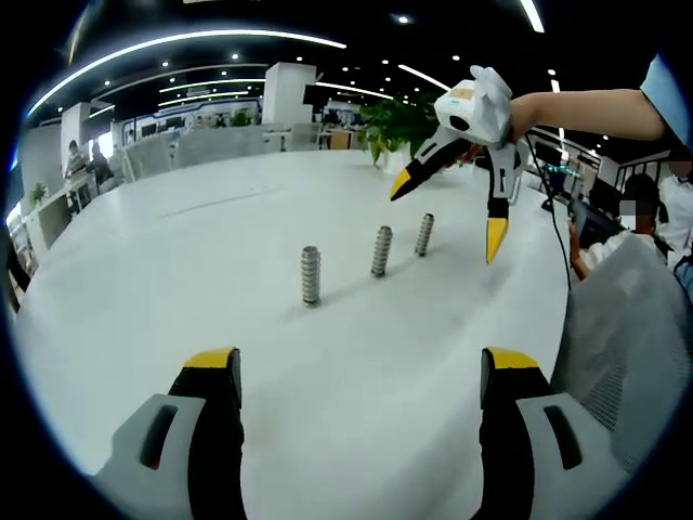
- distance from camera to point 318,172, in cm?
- 68.5cm
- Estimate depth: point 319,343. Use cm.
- 17.6cm
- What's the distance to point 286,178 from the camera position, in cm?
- 60.9cm
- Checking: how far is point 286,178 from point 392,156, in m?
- 0.345m
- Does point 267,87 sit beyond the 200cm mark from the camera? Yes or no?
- yes
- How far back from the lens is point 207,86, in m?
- 3.702m
